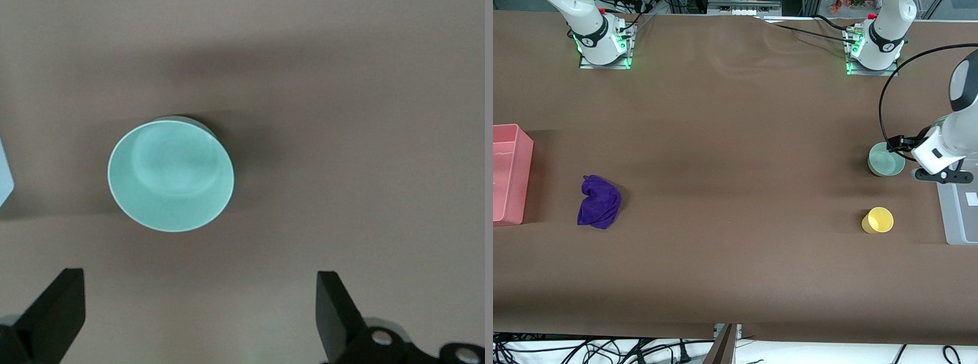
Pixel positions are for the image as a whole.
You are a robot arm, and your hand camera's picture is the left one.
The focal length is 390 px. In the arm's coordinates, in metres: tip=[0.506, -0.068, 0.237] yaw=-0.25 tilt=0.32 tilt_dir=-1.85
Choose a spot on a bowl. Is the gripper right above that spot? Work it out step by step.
Bowl: at (171, 173)
Where the gripper would land: (218, 93)
Gap right in the image ≈ -0.054 m
Gap up in the image ≈ -0.090 m
Image right, in the arm's axes = (cos(yaw), sin(yaw)) = (cos(-0.25), sin(-0.25)) = (0.969, -0.247)
Image up, in the arm's axes = (-sin(yaw), cos(yaw)) = (0.247, 0.969)
Move = gap right × image right + gap up × image up = -0.054 × (0.969, -0.247) + (-0.090) × (0.247, 0.969) = (-0.075, -0.074) m
Target = tip + move = (0.506, -0.068) + (-0.075, -0.074) = (0.431, -0.142) m
Length of the move = √((-0.075)² + (-0.074)²) = 0.105 m
Lined up (within 0.02 m)? 0.105 ≥ 0.02, so no
